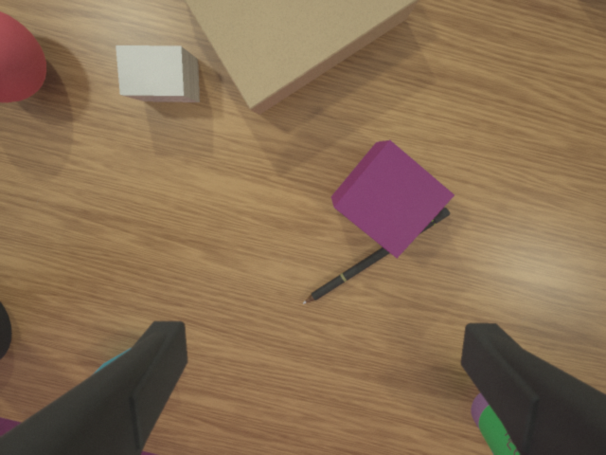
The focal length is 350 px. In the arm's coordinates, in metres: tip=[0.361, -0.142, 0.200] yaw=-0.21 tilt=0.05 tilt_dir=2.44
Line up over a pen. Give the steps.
Pen: at (365, 263)
Going straight down, the gripper lands at: (320, 227)
Gap right in the picture ≈ 0.035 m
Gap up in the picture ≈ -0.026 m
Picture right, in the arm's axes = (cos(yaw), sin(yaw)) = (cos(-0.21), sin(-0.21)) = (0.978, -0.208)
Picture up, in the arm's axes = (-sin(yaw), cos(yaw)) = (0.208, 0.978)
Move = gap right * picture right + gap up * picture up = 0.035 * (0.978, -0.208) + (-0.026) * (0.208, 0.978) = (0.029, -0.033) m
New position = tip + move = (0.361, -0.142) + (0.029, -0.033) = (0.390, -0.175) m
Length of the move = sqrt(0.029^2 + (-0.033)^2) = 0.044 m
Lined up before the move (within 0.02 m)? 0.044 >= 0.02, so no
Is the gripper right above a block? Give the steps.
Block: at (390, 197)
Going straight down, the gripper lands at: (320, 227)
Gap right in the picture ≈ 0.042 m
Gap up in the picture ≈ 0.030 m
Picture right, in the arm's axes = (cos(yaw), sin(yaw)) = (cos(-0.21), sin(-0.21)) = (0.978, -0.208)
Picture up, in the arm's axes = (-sin(yaw), cos(yaw)) = (0.208, 0.978)
Move = gap right * picture right + gap up * picture up = 0.042 * (0.978, -0.208) + 0.030 * (0.208, 0.978) = (0.047, 0.021) m
New position = tip + move = (0.361, -0.142) + (0.047, 0.021) = (0.408, -0.121) m
Length of the move = sqrt(0.047^2 + 0.021^2) = 0.051 m
Lined up (within 0.02 m)? 0.051 >= 0.02, so no
